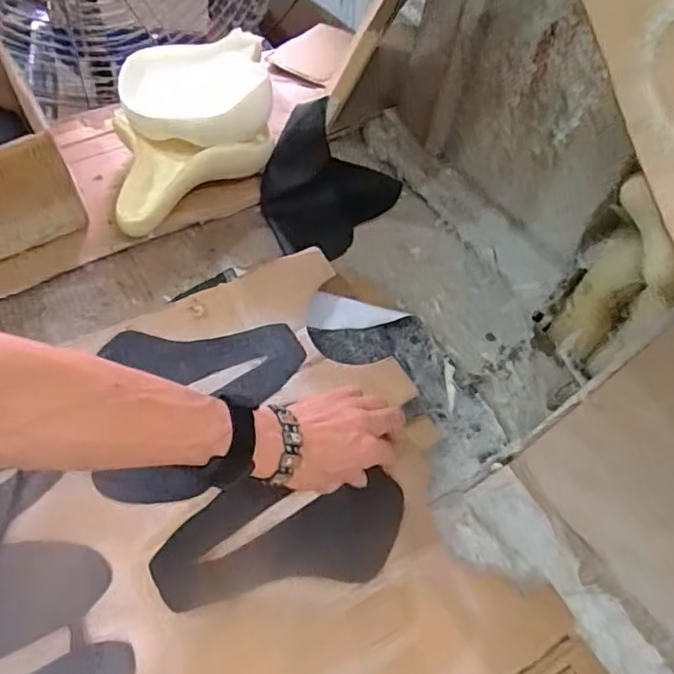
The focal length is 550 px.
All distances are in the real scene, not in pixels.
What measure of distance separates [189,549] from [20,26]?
0.93m

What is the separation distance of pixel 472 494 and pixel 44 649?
0.40 metres

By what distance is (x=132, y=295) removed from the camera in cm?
64.5

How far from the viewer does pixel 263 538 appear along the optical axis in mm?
513

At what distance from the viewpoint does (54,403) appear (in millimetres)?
308

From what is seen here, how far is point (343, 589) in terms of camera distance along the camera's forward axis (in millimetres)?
491

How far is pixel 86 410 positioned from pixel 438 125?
0.61 meters

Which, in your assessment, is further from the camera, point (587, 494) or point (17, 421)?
point (587, 494)

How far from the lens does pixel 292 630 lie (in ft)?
1.54

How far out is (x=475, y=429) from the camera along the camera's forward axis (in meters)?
0.60

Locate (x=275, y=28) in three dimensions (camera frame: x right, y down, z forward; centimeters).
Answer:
(-14.9, -75.0, 133.9)

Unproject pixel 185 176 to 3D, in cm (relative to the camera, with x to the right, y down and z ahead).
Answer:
(-19.0, -20.2, 69.3)

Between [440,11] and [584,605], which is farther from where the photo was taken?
[440,11]

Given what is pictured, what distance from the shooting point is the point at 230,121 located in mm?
669

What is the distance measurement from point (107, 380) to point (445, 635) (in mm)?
356

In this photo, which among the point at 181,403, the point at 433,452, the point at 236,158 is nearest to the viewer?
the point at 181,403

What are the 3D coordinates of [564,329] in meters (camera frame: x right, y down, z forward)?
(0.271, -0.008, 0.658)

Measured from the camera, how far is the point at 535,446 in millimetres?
555

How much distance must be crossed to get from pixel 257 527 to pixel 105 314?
30.3 centimetres

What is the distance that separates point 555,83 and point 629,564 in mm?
489

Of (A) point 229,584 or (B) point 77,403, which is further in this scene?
(A) point 229,584

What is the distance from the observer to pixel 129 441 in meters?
0.34

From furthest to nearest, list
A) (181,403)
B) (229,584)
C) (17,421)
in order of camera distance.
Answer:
(229,584), (181,403), (17,421)
